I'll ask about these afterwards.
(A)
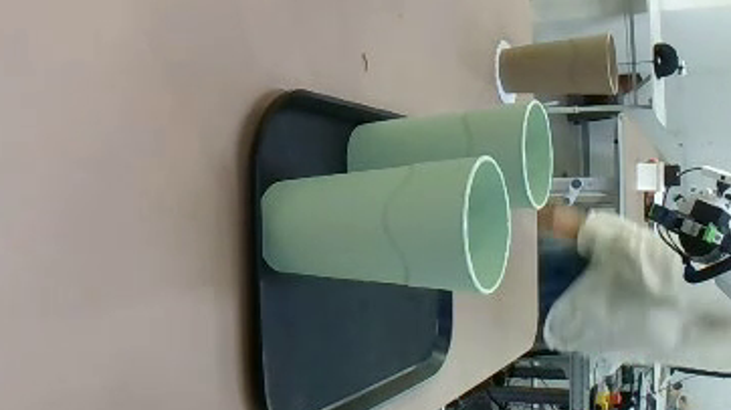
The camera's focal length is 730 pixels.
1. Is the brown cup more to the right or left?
right
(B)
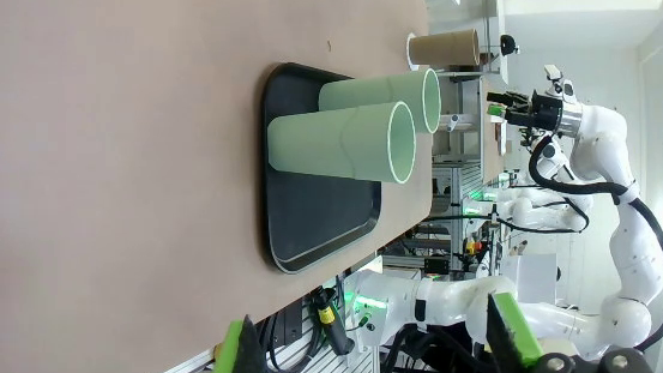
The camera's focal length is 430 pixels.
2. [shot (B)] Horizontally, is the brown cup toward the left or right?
right
